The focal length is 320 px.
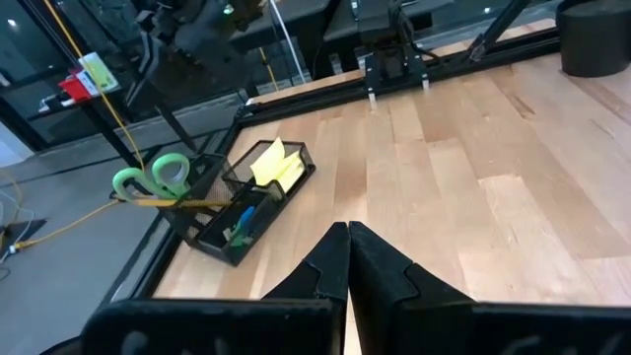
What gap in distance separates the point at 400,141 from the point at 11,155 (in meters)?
5.18

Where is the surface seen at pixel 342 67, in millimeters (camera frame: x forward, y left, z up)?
(975, -74, 346)

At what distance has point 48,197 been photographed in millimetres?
2972

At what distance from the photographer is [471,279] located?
1.001 ft

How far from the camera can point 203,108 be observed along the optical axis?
3.52m

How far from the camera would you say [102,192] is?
8.886 ft

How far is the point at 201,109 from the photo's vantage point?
138.48 inches

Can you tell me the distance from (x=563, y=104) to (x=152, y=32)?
54.7cm

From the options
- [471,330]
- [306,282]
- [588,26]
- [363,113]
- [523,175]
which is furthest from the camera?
[363,113]

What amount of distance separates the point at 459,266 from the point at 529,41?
0.52m

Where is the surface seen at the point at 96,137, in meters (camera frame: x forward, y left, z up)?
(3.921, 2.758, 0.535)

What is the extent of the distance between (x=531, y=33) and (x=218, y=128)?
2725mm

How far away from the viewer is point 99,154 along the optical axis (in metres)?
3.48

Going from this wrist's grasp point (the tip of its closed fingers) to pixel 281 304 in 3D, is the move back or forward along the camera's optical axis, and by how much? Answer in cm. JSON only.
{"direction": "back", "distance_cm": 7.5}

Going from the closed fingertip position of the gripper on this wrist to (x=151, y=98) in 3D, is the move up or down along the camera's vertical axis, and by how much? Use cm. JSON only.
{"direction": "up", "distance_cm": 10.4}

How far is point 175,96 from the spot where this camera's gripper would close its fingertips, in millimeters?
295

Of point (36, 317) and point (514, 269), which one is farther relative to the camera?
point (36, 317)

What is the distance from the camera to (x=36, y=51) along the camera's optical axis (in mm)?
3383

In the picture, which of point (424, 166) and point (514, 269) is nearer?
point (514, 269)

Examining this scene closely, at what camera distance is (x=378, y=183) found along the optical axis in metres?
0.45

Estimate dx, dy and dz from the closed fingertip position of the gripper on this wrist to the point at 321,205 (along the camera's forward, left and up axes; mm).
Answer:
(344, 5, -16)

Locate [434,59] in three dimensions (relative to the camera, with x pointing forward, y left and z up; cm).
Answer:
(66.0, -24.1, 25.2)

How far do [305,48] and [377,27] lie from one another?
433 mm

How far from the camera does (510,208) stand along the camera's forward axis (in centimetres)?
35.2

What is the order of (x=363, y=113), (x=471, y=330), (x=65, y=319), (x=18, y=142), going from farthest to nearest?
(x=18, y=142) → (x=65, y=319) → (x=363, y=113) → (x=471, y=330)

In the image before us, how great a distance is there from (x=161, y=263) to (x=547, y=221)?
18.80 inches
